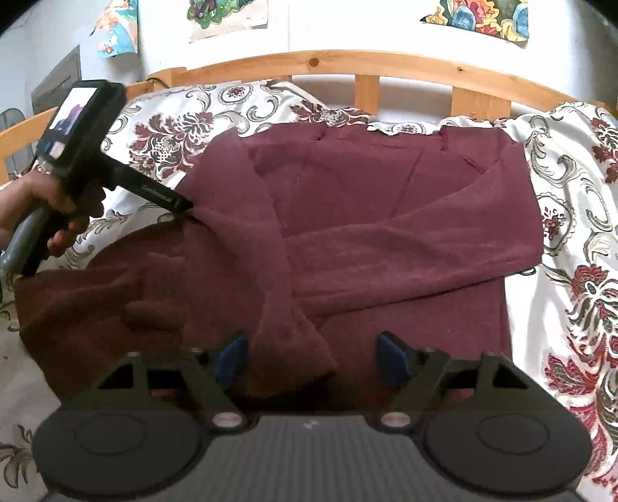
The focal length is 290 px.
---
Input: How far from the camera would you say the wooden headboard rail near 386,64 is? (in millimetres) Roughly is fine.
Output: About 420 millimeters
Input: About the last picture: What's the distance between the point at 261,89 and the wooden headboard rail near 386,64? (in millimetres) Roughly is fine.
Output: About 248 millimeters
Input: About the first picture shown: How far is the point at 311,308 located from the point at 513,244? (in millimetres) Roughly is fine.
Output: About 180 millimeters
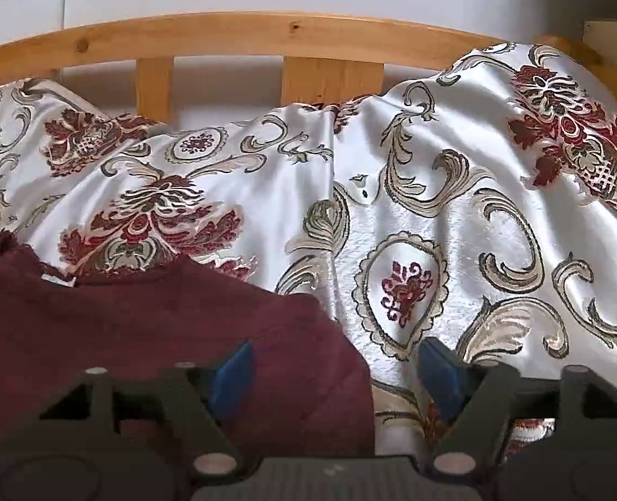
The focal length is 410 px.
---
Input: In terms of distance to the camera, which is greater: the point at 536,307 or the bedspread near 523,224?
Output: The bedspread near 523,224
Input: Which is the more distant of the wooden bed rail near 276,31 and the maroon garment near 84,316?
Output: The wooden bed rail
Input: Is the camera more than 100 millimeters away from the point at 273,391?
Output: Yes
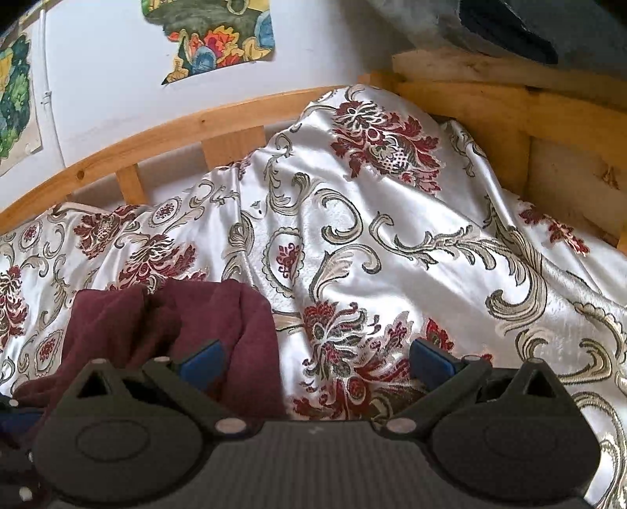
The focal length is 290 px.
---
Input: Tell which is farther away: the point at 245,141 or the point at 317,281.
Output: The point at 245,141
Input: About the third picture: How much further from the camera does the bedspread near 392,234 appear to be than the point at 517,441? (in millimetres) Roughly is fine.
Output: About 220 millimeters
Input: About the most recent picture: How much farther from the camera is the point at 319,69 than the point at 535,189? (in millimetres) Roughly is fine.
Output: About 237 millimeters
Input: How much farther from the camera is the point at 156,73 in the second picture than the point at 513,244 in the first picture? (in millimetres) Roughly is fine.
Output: 247 millimeters
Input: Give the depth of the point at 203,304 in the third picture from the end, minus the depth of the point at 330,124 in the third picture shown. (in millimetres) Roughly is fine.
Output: -144 millimeters
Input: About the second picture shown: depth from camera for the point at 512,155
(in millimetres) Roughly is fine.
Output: About 247 millimeters
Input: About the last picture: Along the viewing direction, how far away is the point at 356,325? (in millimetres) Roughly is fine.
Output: About 197 millimeters
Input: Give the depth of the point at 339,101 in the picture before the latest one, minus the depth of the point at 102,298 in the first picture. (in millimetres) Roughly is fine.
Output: 280 millimeters
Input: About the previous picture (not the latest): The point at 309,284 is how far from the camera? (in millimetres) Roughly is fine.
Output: About 232 millimeters
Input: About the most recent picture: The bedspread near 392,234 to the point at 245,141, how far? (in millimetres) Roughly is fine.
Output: About 357 millimeters
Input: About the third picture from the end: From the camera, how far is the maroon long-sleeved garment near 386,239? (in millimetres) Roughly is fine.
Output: About 234 millimeters
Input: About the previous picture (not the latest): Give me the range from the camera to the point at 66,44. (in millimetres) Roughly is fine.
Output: About 427 millimeters
